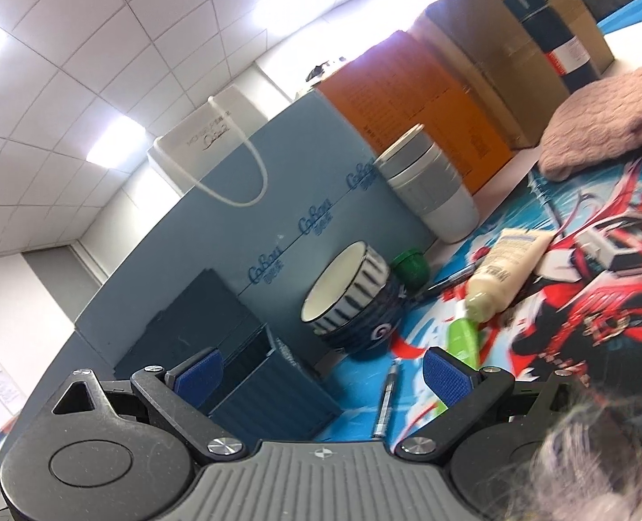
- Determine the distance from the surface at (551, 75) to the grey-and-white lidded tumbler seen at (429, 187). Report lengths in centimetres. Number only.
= 34.6
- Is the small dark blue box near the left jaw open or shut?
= It is open, with its lid raised.
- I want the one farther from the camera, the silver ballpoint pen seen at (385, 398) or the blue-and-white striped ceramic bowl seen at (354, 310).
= blue-and-white striped ceramic bowl
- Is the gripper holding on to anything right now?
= No, its jaws are apart with nothing gripped between them.
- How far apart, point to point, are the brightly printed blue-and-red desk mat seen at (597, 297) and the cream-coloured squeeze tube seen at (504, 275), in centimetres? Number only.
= 7.9
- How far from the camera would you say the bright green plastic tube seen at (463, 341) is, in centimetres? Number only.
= 22.2
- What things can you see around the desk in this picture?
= There is a patterned bowl, a lidded tumbler, a cream-coloured tube, some pens, a dark blue box, cardboard boxes, a pale blue board and a fuzzy pink item on a colourful printed surface.
